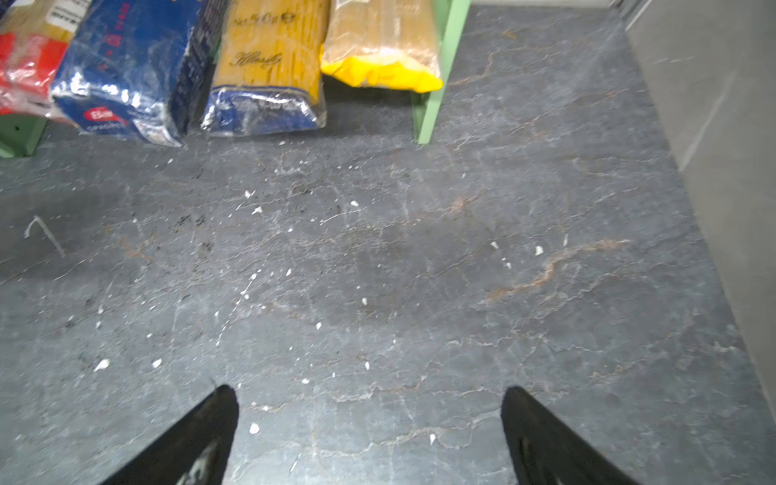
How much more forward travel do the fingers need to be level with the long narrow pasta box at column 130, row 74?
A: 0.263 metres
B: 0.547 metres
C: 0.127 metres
C
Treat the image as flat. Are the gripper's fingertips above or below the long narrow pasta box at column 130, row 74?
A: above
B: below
B
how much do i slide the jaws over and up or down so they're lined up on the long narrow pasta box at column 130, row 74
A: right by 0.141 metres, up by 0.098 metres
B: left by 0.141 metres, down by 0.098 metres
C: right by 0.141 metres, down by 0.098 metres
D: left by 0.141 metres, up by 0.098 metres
D
